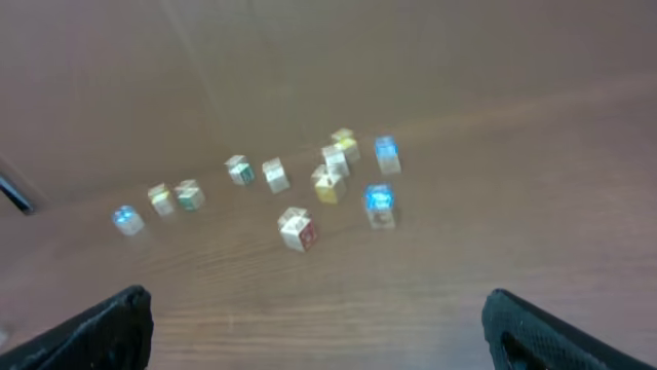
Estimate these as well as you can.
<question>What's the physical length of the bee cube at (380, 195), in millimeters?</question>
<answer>53 mm</answer>
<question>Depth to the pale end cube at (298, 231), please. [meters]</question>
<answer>0.393 m</answer>
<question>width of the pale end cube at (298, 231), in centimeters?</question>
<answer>4.0 cm</answer>
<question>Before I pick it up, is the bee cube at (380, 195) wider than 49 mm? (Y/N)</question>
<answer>N</answer>
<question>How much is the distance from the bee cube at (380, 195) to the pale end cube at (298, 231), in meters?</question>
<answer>0.106 m</answer>
